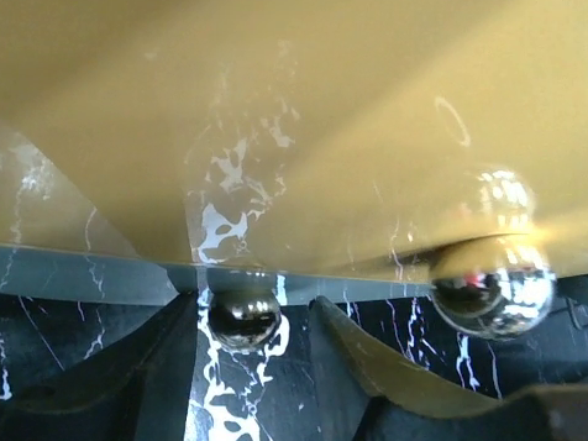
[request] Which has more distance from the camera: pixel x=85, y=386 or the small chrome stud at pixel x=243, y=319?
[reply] The small chrome stud at pixel x=243, y=319.
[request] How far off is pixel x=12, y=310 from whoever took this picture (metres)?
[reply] 0.15 metres.
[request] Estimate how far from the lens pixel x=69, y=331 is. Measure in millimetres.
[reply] 166 millimetres.
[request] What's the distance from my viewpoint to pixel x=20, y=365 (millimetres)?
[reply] 152 millimetres.
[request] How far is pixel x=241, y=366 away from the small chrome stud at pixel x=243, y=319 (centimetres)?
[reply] 9 centimetres.
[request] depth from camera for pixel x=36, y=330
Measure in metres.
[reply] 0.16 metres.
